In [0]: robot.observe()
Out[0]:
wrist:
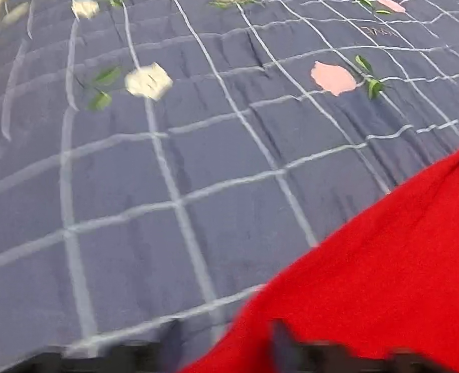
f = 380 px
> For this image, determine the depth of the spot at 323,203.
22.8 cm or so.
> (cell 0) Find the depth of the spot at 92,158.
25.2 cm.
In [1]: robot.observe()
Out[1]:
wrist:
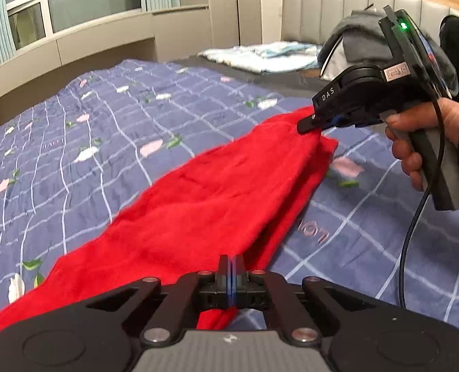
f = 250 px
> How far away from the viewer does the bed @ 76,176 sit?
The depth is 35.6 cm.
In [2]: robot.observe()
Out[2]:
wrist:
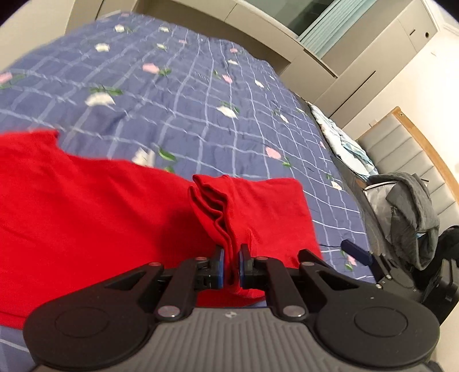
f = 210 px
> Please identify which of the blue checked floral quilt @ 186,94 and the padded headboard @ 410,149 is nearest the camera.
The blue checked floral quilt is closest.
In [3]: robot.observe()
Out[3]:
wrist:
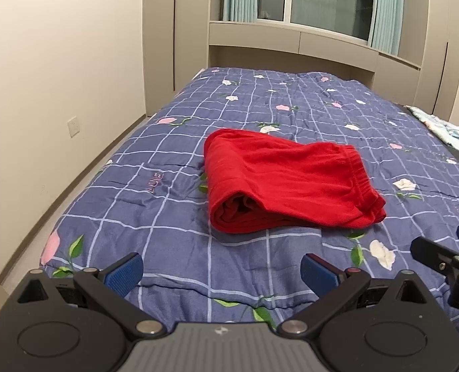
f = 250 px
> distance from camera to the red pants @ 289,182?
Depth: 32.7 cm.
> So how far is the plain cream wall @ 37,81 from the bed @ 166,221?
Looks like 106.9 cm.
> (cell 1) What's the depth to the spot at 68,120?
Maybe 60.1 cm.
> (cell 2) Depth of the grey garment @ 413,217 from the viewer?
About 60.6 cm from the camera.
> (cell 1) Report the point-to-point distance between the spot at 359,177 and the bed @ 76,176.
Best guess: 41.5 cm.
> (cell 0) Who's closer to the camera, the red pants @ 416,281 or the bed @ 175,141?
The red pants is nearer the lens.
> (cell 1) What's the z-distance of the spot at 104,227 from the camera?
Around 26.5 cm.
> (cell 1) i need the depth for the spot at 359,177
Roughly 28.4 cm.
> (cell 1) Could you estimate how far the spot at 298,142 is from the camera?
27.7 cm, roughly.
